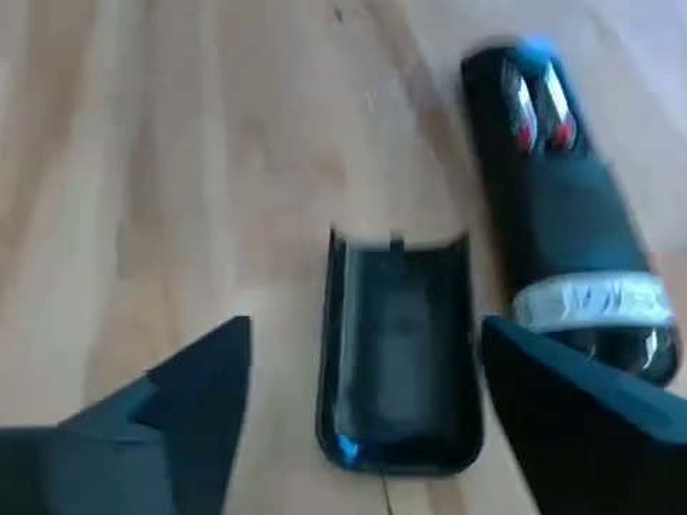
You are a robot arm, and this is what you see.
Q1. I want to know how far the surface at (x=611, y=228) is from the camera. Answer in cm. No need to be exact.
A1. about 13 cm

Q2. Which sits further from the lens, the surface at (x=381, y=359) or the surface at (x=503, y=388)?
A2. the surface at (x=381, y=359)

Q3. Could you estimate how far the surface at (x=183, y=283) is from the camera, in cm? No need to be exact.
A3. about 15 cm

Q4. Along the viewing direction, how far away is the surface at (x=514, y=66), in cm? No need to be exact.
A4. about 17 cm

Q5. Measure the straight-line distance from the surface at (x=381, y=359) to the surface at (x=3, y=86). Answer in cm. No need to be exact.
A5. about 19 cm

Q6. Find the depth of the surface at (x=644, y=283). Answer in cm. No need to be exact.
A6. about 12 cm

